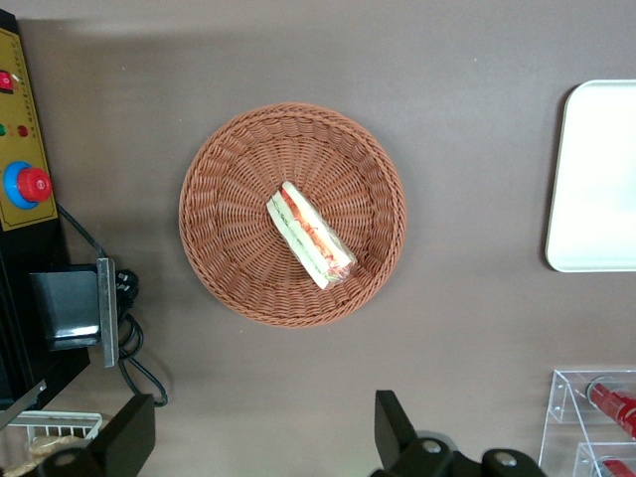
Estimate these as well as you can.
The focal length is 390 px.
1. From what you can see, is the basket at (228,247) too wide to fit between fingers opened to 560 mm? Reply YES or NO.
NO
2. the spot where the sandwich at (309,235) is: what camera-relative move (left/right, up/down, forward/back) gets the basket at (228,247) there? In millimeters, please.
118 mm to the right; 16 mm up; 84 mm back
